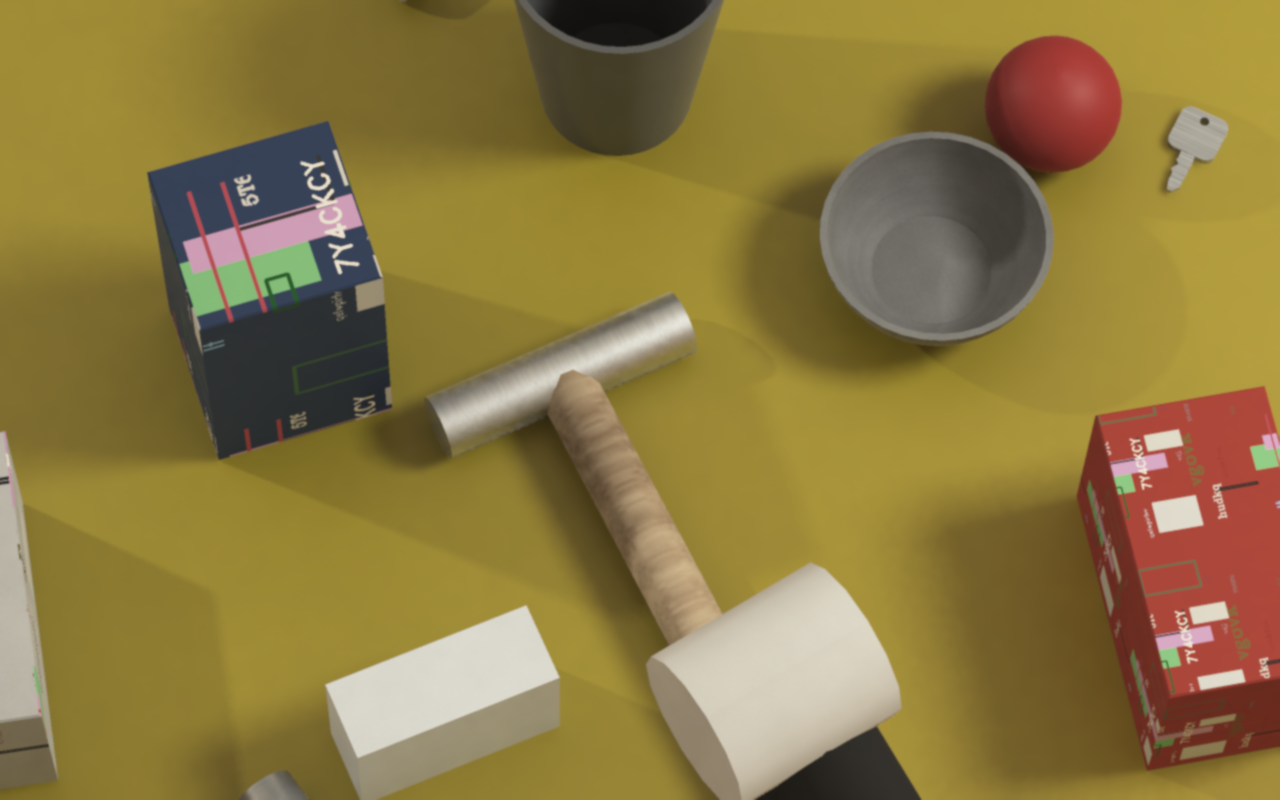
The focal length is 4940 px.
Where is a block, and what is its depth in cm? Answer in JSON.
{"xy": [444, 704], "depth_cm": 190.0}
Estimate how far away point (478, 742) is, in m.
1.93
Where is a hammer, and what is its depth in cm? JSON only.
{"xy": [595, 440], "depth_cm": 197.7}
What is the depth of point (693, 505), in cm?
199.3
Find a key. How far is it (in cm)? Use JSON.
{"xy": [1194, 142], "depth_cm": 206.3}
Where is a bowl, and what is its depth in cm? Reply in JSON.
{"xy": [936, 238], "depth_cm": 204.2}
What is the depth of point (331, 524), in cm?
198.8
